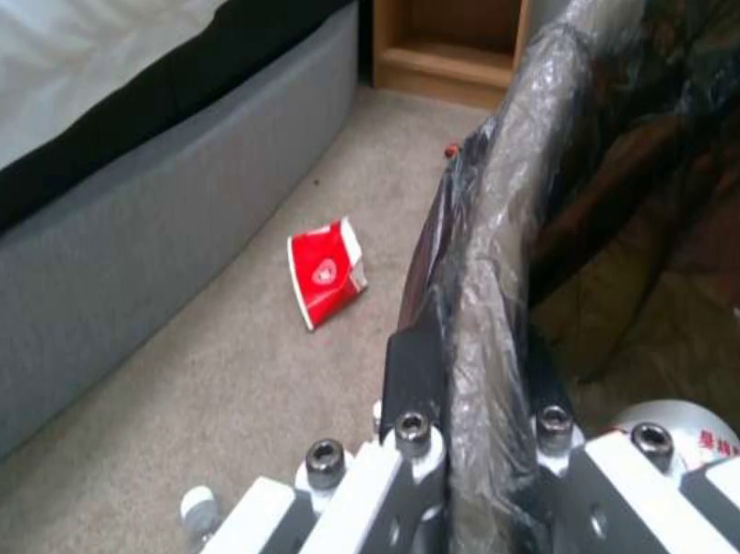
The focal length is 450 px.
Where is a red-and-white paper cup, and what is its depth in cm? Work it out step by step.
Location: (323, 255)
Edges: (312, 230), (341, 308)
Size in pixels = sqrt((341 - 312)**2 + (308 - 230)**2) = 83 px
Real size ~ 12.6 cm
Depth = focal length * real size / size in pixels = 450 * 12.6 / 83 = 68.3 cm
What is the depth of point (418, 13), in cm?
143.0
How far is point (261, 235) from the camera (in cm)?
74.0
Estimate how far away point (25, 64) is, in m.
0.350
